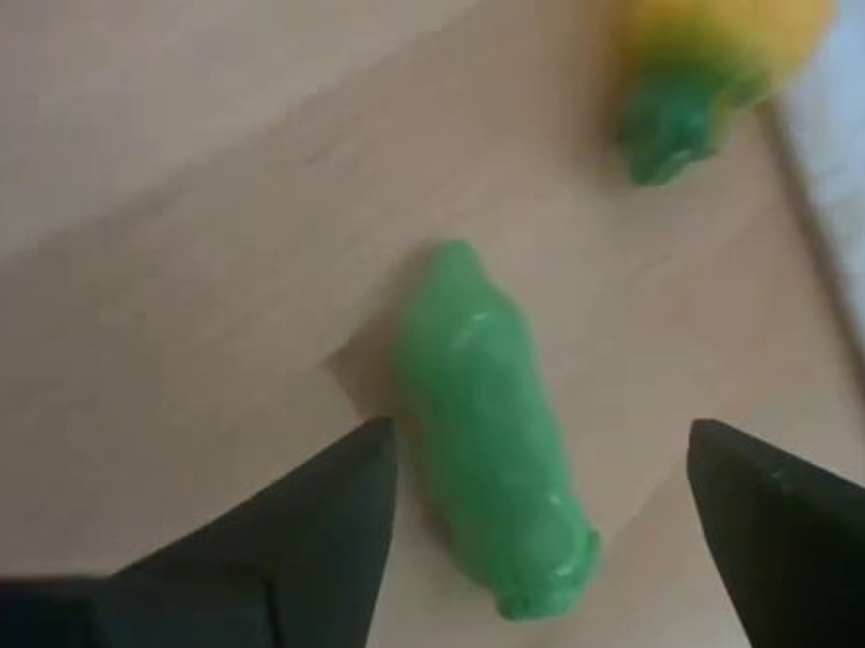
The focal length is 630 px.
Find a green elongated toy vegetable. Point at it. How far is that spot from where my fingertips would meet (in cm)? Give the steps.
Where the fingertips would meet: at (529, 450), depth: about 10.9 cm
Green elongated toy vegetable: at (525, 534), depth: about 13.4 cm
Ahead = object depth - fingertip depth = 13.4 - 10.9 = 2.5 cm
Right of the fingertips: about 0.1 cm
Down from the fingertips: about 2.2 cm
Straight-line distance = sqrt(ahead^2 + right^2 + down^2) = sqrt(2.5^2 + 0.1^2 + 2.2^2) = 3.3 cm
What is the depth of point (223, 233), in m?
0.12
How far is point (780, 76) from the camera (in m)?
0.15
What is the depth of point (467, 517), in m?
0.13
